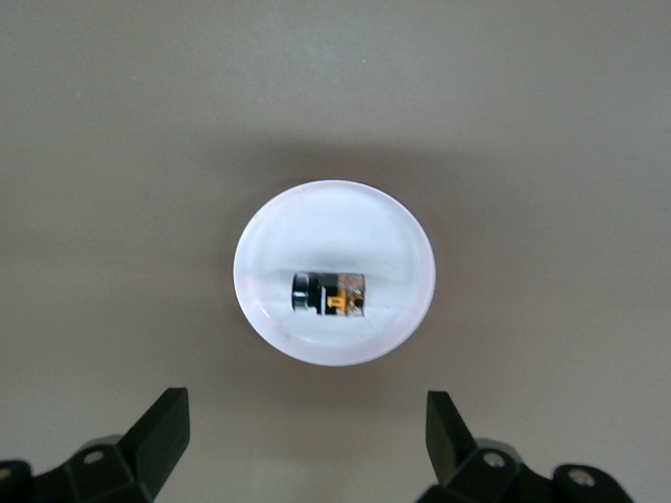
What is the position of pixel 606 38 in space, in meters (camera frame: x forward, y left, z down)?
(0.324, -0.216, -0.173)

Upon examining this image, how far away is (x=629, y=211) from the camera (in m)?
0.368

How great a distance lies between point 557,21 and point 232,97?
0.887 ft

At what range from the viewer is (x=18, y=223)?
377 mm

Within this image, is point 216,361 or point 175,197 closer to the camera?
point 175,197

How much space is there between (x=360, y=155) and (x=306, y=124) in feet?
0.175

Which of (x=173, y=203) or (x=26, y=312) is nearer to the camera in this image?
(x=173, y=203)

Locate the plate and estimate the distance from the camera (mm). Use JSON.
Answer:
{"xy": [336, 226], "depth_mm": 373}

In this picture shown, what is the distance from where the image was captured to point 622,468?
451mm

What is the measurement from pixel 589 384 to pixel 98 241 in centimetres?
51.5

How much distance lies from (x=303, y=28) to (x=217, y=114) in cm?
10.0

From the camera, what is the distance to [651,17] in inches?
12.56

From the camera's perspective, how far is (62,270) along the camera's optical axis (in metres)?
0.391

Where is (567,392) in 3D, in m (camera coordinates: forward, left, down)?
(0.425, -0.243, 0.147)

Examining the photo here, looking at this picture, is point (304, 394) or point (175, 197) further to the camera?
point (304, 394)

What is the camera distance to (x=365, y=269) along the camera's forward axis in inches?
15.21

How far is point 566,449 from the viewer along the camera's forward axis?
0.445m

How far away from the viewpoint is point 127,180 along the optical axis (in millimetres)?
364
